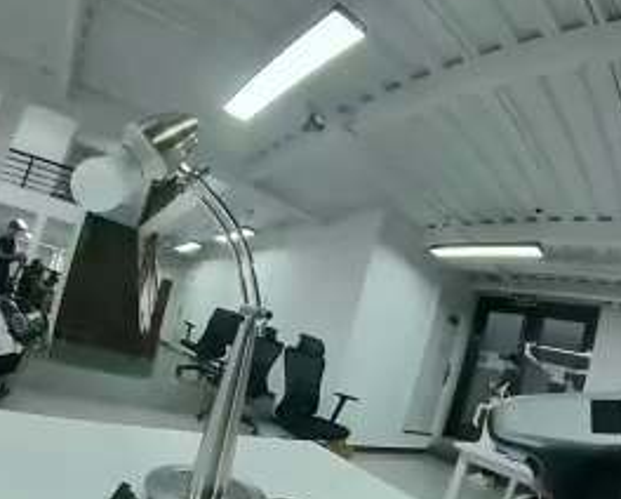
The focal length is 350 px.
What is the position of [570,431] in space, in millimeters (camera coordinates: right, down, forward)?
(141, 86, 148)

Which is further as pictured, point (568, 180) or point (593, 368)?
point (593, 368)

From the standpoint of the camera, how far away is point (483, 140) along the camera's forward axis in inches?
105.39

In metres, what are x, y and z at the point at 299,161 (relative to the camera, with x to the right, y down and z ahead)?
(-0.101, -0.876, 3.662)

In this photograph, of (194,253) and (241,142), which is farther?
(194,253)

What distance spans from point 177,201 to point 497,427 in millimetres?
5591

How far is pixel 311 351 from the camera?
9.778ft

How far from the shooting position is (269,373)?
137.97 inches

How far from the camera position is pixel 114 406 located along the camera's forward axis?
105.21 inches

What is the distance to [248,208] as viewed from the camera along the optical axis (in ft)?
16.446

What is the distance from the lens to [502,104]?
229.3 centimetres

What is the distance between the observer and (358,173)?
3.652 meters

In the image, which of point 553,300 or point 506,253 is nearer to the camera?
point 506,253

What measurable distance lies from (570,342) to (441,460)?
2.288m

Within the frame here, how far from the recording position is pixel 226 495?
1.085ft

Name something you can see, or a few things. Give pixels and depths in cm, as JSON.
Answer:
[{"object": "lamp", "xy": [210, 481], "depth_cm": 31.9}]

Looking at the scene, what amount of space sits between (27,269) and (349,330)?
12.888ft

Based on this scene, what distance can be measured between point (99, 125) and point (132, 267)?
2411mm
